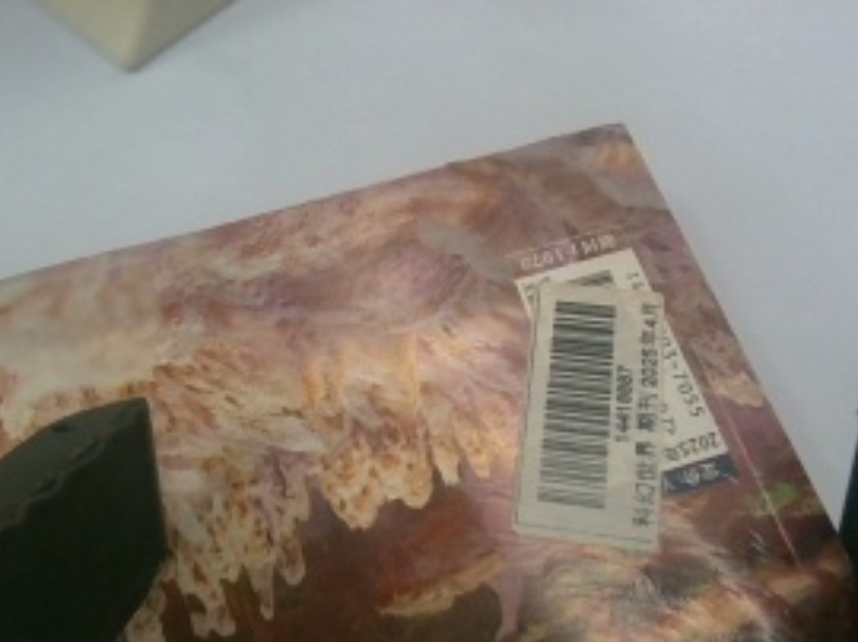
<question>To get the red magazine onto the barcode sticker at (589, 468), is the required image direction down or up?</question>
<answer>Up</answer>
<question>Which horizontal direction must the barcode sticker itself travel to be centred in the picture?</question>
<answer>Left</answer>
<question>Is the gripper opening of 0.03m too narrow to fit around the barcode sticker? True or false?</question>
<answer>False</answer>
